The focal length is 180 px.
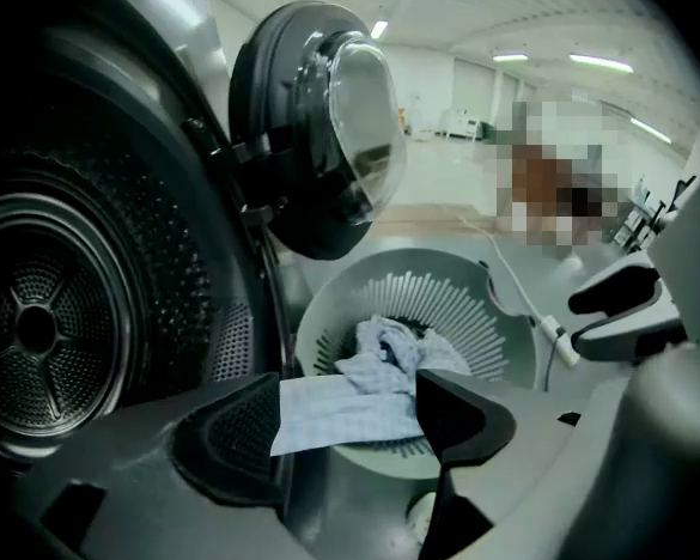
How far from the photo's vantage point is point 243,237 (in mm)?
184

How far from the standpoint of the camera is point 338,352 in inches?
14.35

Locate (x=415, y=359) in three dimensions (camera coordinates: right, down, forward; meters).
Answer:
(0.136, 0.164, 0.343)

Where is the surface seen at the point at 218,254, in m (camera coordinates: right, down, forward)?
(-0.146, -0.029, 0.173)

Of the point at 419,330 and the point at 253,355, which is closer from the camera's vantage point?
the point at 253,355

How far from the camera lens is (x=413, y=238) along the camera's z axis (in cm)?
80.1

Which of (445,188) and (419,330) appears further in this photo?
(445,188)

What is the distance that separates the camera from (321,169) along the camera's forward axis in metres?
0.185

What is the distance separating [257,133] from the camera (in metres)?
0.129

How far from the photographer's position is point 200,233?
0.504 feet

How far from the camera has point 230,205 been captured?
158mm

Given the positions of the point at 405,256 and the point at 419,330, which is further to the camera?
the point at 419,330

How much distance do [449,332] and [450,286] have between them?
14.0cm

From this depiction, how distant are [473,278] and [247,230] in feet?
1.204

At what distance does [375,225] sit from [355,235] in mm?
713

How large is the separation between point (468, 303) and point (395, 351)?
180 millimetres

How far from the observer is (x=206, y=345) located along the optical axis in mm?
180

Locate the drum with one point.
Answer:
(42, 328)
